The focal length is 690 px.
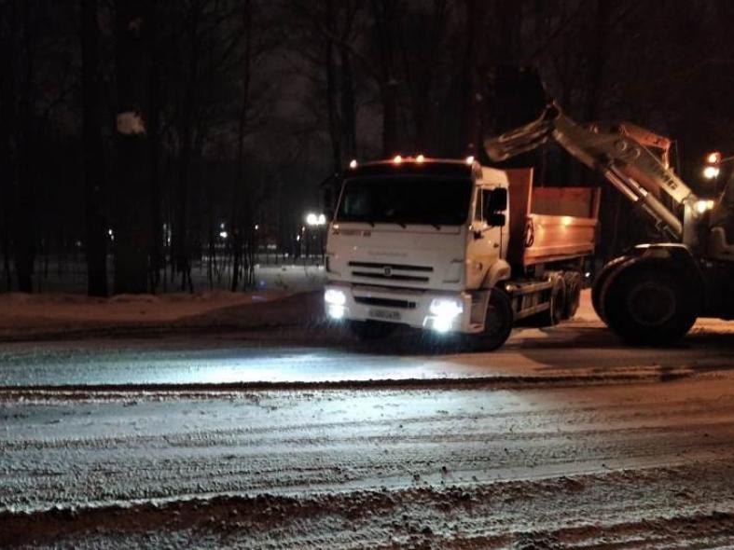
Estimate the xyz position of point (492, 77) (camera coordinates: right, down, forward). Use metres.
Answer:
(2.50, -3.92, 13.72)

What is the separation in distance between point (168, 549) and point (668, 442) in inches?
194

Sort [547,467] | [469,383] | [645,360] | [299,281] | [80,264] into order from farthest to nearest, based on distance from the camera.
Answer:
[80,264]
[299,281]
[645,360]
[469,383]
[547,467]

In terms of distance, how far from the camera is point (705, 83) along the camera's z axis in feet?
78.9

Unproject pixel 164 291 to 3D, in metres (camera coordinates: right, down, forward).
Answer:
(-7.38, 0.60, 25.32)

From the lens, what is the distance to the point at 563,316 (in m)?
15.9

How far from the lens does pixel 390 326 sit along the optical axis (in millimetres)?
12816

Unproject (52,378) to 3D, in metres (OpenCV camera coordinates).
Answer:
(-4.07, 1.35, 9.01)

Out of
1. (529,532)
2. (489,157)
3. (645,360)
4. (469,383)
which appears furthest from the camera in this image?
(489,157)

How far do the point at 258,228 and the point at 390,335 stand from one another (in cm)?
3000

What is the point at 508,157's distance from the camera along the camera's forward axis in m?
14.1

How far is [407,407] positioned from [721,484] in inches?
130

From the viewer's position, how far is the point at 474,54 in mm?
20091

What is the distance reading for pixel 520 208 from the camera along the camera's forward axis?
12640 millimetres

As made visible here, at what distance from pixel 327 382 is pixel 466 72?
1362 centimetres

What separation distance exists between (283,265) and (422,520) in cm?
3842

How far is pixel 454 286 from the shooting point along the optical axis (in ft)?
34.6

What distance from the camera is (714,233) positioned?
13.0 meters

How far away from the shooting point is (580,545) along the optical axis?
15.6 feet

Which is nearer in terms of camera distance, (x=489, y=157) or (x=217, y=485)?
(x=217, y=485)

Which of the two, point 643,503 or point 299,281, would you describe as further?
point 299,281

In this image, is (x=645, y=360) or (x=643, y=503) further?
(x=645, y=360)

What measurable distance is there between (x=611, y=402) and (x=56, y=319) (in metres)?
10.4
